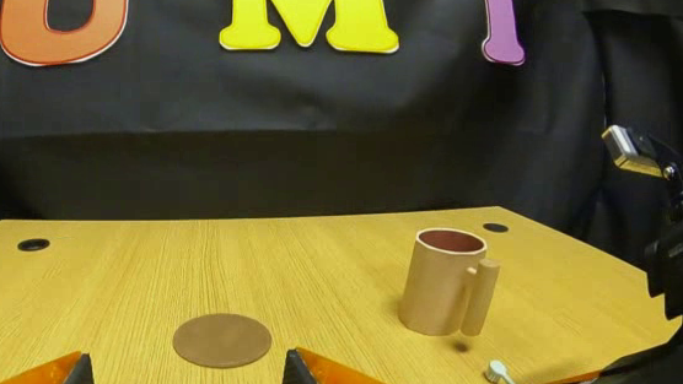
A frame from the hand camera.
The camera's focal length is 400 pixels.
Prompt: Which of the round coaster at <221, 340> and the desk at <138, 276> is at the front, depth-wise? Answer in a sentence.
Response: When the round coaster at <221, 340> and the desk at <138, 276> are compared by distance to the camera, the closer is the round coaster.

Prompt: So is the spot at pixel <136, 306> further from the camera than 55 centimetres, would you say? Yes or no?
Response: no

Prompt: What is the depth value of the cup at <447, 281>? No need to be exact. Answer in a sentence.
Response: The cup at <447, 281> is at a depth of 35 centimetres.

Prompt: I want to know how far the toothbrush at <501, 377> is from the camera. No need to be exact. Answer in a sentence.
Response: The picture puts the toothbrush at <501, 377> at a depth of 29 centimetres.

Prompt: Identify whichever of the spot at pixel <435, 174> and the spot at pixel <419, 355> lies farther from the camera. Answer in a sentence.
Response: Looking at the spot at pixel <435, 174> and the spot at pixel <419, 355>, the one further back is the spot at pixel <435, 174>.

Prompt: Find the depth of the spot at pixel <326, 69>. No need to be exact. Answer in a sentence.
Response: The camera is separated from the spot at pixel <326, 69> by 68 centimetres.

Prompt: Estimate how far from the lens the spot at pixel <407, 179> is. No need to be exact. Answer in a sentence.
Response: Judging by eye, the spot at pixel <407, 179> is 79 centimetres from the camera.

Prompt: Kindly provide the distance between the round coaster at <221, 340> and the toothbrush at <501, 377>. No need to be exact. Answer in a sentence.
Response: The Euclidean distance from the round coaster at <221, 340> to the toothbrush at <501, 377> measures 26 centimetres.

